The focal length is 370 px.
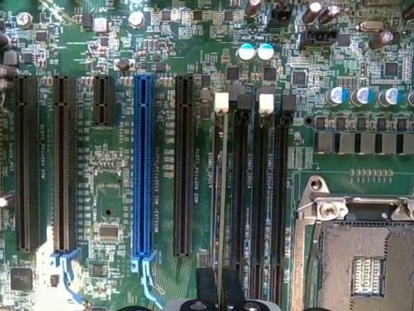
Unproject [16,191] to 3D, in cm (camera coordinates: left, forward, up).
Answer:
(9.6, 18.0, -1.8)

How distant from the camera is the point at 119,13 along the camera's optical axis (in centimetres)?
18.8

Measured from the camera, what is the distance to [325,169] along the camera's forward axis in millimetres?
191

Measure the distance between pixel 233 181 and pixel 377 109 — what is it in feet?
0.27

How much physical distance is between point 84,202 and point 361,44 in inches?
6.43

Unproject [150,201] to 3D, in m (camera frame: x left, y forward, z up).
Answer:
(0.029, 0.185, -0.023)

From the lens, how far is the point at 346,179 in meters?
0.19

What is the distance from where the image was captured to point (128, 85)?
0.621 ft

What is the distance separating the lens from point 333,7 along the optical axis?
178 millimetres

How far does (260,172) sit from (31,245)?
0.12 m

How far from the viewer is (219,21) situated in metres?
0.19

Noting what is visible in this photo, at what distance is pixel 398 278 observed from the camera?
0.19 meters

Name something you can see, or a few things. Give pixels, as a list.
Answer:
- ram (220, 219)

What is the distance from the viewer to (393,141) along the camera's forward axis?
0.608ft
